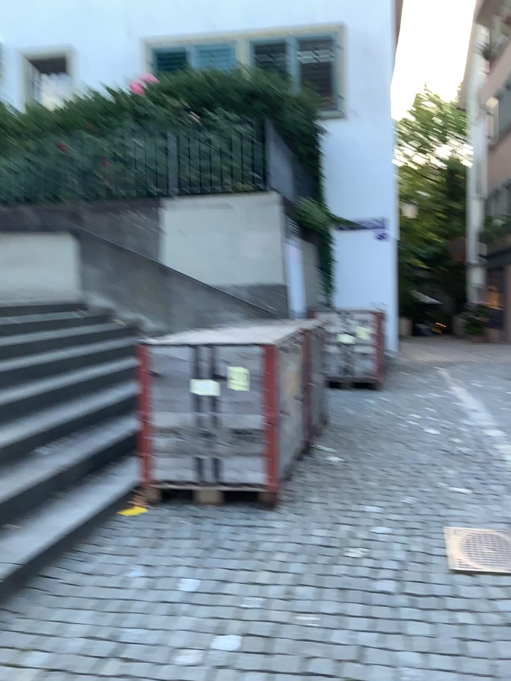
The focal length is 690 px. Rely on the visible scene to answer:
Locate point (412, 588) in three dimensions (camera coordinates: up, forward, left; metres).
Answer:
(-1.02, 2.81, -0.64)

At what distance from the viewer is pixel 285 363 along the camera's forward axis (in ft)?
13.3

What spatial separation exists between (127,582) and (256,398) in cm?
127

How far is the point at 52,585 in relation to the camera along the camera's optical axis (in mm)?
2867

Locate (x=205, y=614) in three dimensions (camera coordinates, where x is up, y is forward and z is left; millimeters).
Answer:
(-1044, 2613, 192)

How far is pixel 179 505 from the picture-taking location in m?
3.89

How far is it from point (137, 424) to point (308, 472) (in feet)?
3.92

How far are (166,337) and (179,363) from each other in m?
0.20

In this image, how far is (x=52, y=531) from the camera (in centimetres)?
327

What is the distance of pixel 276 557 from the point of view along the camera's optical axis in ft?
10.3

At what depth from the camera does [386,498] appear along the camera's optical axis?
392cm

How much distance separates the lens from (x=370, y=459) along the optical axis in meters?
4.69

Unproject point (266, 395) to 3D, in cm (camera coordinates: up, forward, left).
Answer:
(-30, 380, -6)

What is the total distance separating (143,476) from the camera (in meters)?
3.97

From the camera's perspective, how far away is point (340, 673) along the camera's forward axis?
223cm

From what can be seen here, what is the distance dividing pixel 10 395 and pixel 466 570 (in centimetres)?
314

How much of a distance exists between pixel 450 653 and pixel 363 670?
0.33 metres
